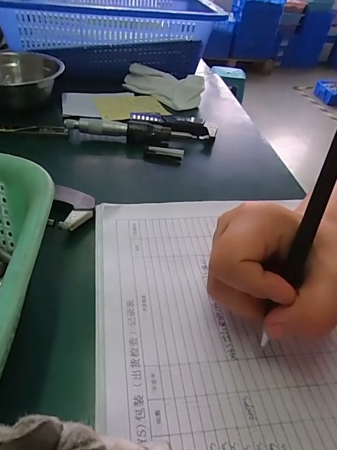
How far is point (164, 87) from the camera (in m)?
0.48
